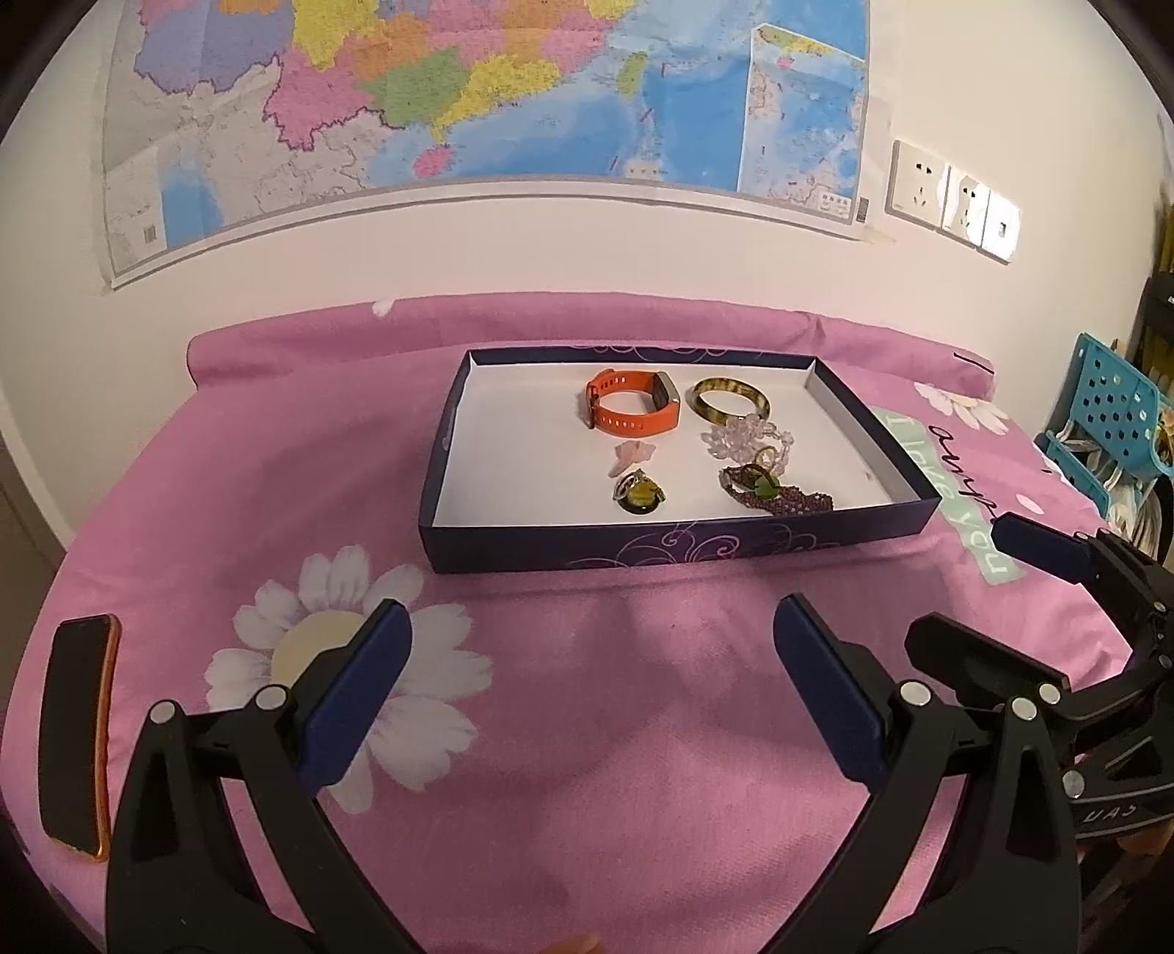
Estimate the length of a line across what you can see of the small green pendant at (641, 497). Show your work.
True size ≈ 2.5 cm
Opposite edges: (621, 478), (654, 510)
Size in the image = √((654 - 621)² + (510 - 478)²) = 46 px
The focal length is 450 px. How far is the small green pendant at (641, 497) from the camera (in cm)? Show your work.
Distance from the camera = focal length · true size / size in the image = 450 · 2.5 / 46 = 24.5 cm
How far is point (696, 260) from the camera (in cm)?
39.2
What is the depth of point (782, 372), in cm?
36.2
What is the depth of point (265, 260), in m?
0.34
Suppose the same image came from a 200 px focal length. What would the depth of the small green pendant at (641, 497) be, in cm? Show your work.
Distance from the camera = focal length · true size / size in the image = 200 · 2.5 / 46 = 10.9 cm
